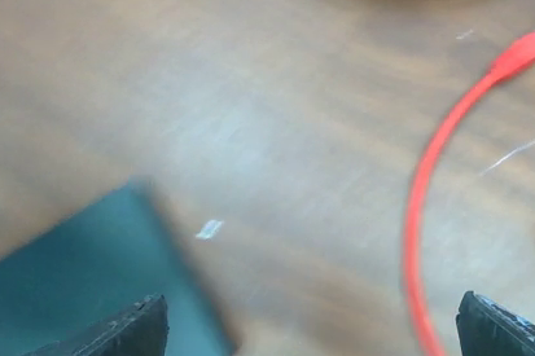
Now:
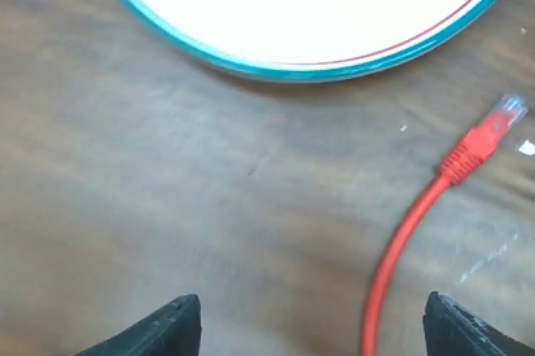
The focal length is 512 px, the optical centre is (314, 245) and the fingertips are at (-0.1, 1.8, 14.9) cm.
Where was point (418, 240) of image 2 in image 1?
[465, 124]
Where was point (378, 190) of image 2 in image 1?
[436, 82]
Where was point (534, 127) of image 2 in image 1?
out of view
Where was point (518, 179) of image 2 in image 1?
out of view
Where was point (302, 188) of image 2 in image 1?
[372, 73]
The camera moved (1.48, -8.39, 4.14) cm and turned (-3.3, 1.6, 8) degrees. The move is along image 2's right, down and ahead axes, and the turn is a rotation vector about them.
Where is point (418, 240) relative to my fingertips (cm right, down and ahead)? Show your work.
Match in image 1: (465, 124)
Lens distortion: small
With the camera's turn undone = (465, 124) rotated by (3.3, -1.6, -8) degrees = (432, 74)
Shift in y = 74 - 240 = -166 px
Pixels from centre = 74 - 245 = -171 px
Depth = (focal length * move down - pixels from centre * move ahead) / shift = (512 * (-8.39) - (-171) * 4.14) / (-166) = (-4295.68 - (-707.94)) / (-166) = -3587.74 / (-166) = 21.6 cm
Right of the camera = (x - centre x) * depth / focal length = (418 - 314) * 21.6 / 512 = 4.4 cm
Down from the camera = (y - centre y) * depth / focal length = (240 - 245) * 21.6 / 512 = -0.2 cm
Offset = (right, down, depth) - fingertips = (4.4, -0.2, 21.6) - (-0.1, 1.8, 14.9) = (4.5, -2.0, 6.7) cm
Between the fingers? no
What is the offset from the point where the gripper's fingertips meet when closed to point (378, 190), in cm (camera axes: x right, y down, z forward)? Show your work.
Match in image 1: (436, 82)
Lens distortion: small
With the camera's turn undone = (436, 82) rotated by (3.3, -1.6, -8) degrees = (397, 35)
Shift in y = 35 - 190 = -155 px
Pixels from centre = 35 - 245 = -210 px
Depth = (focal length * move down - pixels from centre * move ahead) / shift = (512 * (-8.39) - (-210) * 4.14) / (-155) = (-4295.68 - (-869.4)) / (-155) = -3426.28 / (-155) = 22.1 cm
Right of the camera = (x - centre x) * depth / focal length = (378 - 314) * 22.1 / 512 = 2.8 cm
Down from the camera = (y - centre y) * depth / focal length = (190 - 245) * 22.1 / 512 = -2.4 cm
Offset = (right, down, depth) - fingertips = (2.8, -2.4, 22.1) - (-0.1, 1.8, 14.9) = (2.9, -4.2, 7.2) cm
Between the fingers? no
